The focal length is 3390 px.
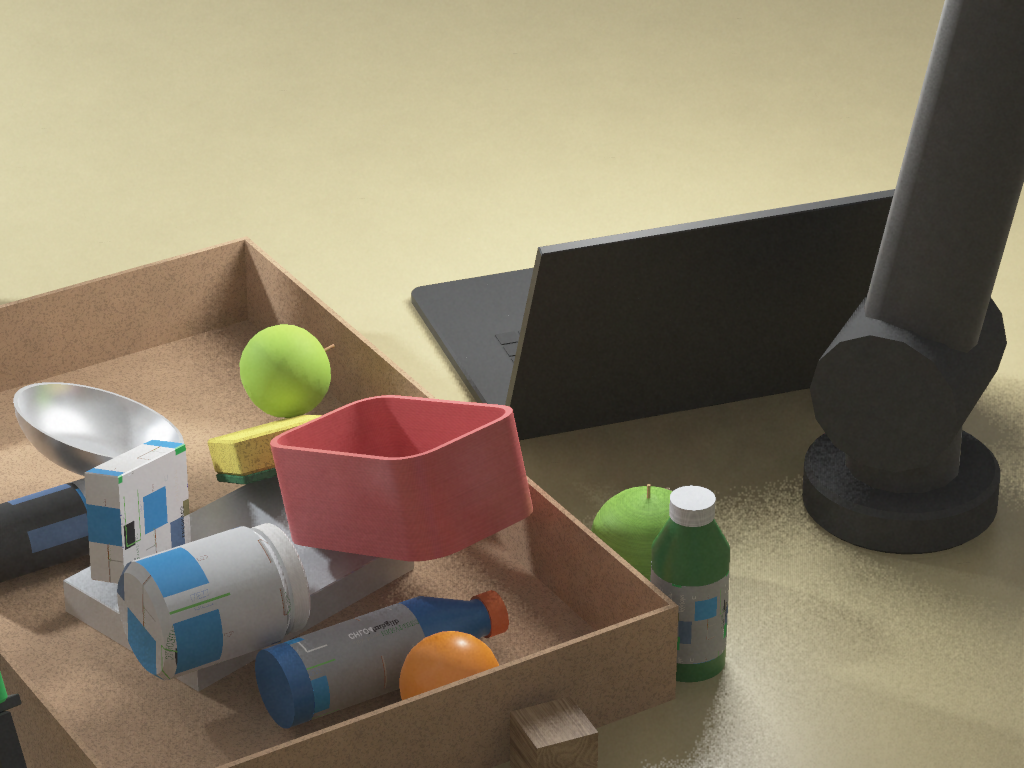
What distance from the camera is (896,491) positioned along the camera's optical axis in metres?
2.41

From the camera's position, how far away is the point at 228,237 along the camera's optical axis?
2.81m

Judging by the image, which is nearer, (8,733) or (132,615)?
(8,733)

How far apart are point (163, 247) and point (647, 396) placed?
480mm

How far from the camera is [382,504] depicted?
7.339 feet

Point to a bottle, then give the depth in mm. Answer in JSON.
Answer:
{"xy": [695, 581], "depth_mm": 2230}

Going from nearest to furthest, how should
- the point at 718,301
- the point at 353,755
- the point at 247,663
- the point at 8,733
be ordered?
the point at 8,733
the point at 353,755
the point at 247,663
the point at 718,301

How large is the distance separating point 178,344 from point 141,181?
11.37 inches

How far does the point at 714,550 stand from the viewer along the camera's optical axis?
87.79 inches

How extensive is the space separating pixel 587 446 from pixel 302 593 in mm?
376

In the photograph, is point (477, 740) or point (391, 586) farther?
point (391, 586)

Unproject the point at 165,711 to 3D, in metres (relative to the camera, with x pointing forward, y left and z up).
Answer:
(2.237, 0.229, -0.216)

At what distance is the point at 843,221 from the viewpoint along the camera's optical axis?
2.44 m

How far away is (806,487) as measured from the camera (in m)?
2.44

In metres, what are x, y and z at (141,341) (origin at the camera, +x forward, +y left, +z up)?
(2.640, 0.289, 0.033)

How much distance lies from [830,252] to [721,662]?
0.35 m

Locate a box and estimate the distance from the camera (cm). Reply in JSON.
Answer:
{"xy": [136, 506], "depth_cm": 228.2}

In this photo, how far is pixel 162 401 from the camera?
257.8 cm

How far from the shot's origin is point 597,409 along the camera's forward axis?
2537 mm
